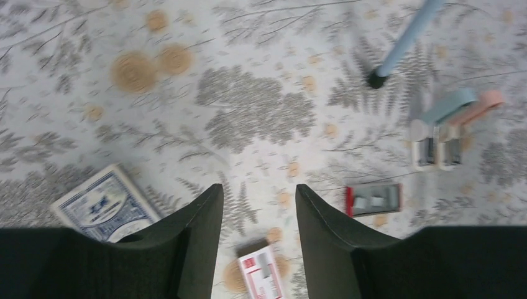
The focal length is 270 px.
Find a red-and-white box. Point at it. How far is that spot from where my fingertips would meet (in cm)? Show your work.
Where the fingertips would meet: pixel (260, 186), depth ≈ 14.9 cm
Red-and-white box: pixel (256, 263), depth ≈ 28.4 cm
Ahead = object depth − fingertip depth = 28.4 − 14.9 = 13.5 cm
Right of the fingertips ≈ -0.6 cm
Down from the fingertips ≈ 9.9 cm
Straight-line distance = √(ahead² + right² + down²) = √(13.5² + (-0.6)² + 9.9²) = 16.8 cm
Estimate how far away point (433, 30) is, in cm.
32.9
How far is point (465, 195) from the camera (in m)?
0.36
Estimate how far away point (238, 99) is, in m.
0.28
